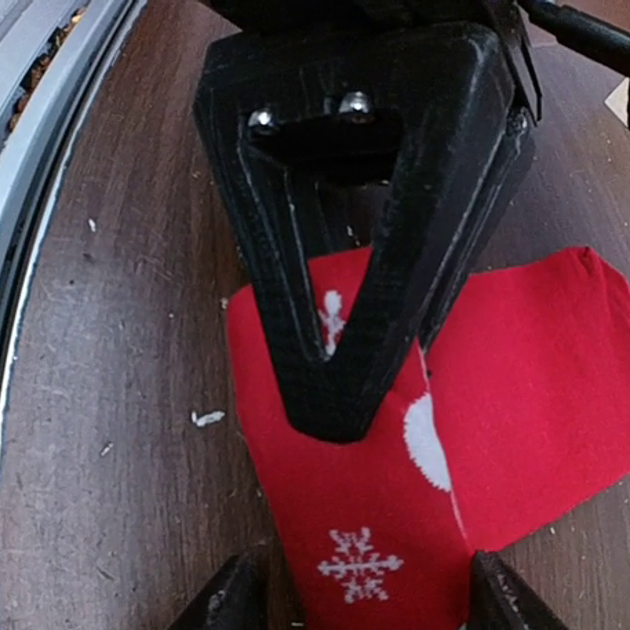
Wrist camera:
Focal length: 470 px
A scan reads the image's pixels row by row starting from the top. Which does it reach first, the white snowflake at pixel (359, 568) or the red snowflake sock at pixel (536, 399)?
The red snowflake sock
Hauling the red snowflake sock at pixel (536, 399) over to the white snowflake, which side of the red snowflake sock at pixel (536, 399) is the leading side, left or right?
Left
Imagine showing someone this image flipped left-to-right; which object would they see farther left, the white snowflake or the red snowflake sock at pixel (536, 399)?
The red snowflake sock
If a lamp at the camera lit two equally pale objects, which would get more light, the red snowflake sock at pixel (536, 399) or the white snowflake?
The white snowflake
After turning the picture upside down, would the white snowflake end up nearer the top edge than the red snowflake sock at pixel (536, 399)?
Yes
